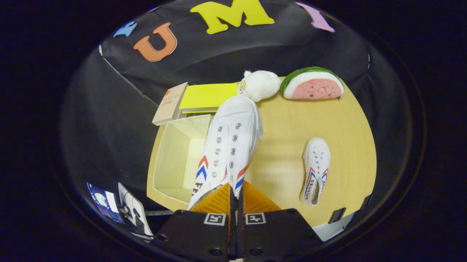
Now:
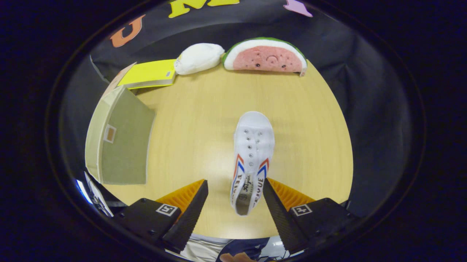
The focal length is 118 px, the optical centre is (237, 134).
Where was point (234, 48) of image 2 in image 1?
[292, 80]
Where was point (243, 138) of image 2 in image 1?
[313, 157]
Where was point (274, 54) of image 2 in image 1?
[323, 86]
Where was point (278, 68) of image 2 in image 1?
[325, 96]
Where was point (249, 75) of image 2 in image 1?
[303, 103]
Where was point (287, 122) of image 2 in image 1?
[334, 141]
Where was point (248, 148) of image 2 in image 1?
[316, 163]
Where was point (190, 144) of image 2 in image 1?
[273, 163]
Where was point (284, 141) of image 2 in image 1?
[333, 155]
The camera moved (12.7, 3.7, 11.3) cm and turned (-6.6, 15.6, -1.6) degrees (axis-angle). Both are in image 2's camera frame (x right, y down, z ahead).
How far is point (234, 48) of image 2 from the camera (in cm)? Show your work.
Same point in image 1: (292, 80)
Lens distortion: too large to triangulate
Estimated depth ≈ 27.6 cm
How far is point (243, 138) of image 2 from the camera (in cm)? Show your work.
Same point in image 1: (313, 157)
Lens distortion: too large to triangulate
Estimated depth ≈ 21.3 cm
